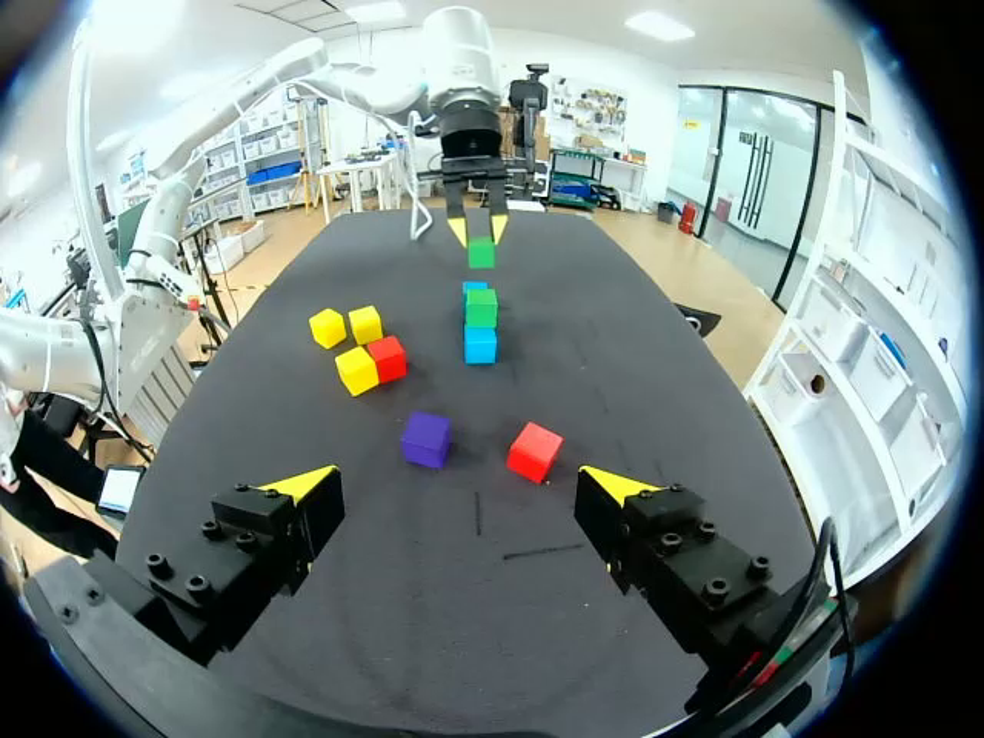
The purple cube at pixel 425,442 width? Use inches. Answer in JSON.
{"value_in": 1.4}

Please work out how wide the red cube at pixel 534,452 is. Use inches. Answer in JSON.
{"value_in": 1.2}

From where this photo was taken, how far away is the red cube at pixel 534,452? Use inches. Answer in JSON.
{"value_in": 8.7}

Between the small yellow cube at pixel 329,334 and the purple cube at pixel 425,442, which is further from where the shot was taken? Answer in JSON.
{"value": "small yellow cube"}

